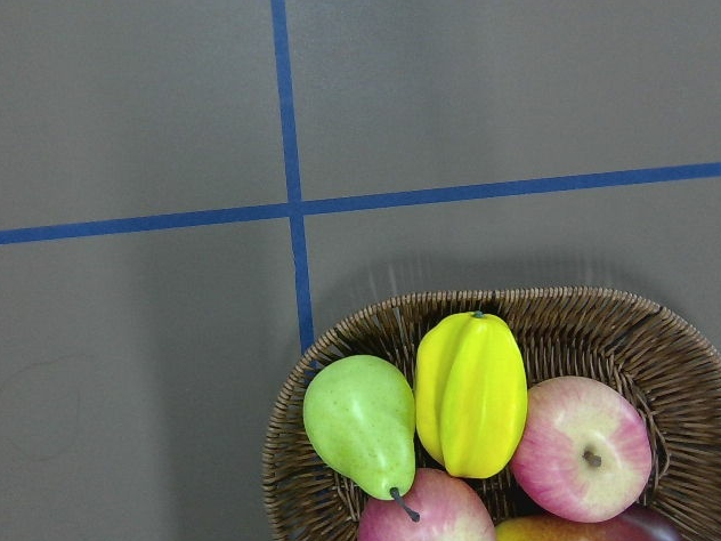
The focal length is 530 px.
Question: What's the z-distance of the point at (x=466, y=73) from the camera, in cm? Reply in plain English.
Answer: Seen from the camera, the point at (x=466, y=73) lies at a depth of 38 cm.

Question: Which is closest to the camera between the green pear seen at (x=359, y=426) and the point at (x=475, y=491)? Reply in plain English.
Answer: Measured from the camera, the closer of the green pear seen at (x=359, y=426) and the point at (x=475, y=491) is the green pear seen at (x=359, y=426).

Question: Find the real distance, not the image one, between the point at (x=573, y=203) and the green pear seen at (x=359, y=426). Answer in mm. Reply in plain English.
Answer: Between the point at (x=573, y=203) and the green pear seen at (x=359, y=426), the distance is 221 mm.

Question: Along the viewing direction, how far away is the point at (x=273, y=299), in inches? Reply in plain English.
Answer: The point at (x=273, y=299) has a depth from the camera of 15 in.

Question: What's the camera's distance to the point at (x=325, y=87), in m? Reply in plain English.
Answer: Looking through the camera, the point at (x=325, y=87) is about 0.38 m away.

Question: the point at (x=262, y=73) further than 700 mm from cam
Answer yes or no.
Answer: no

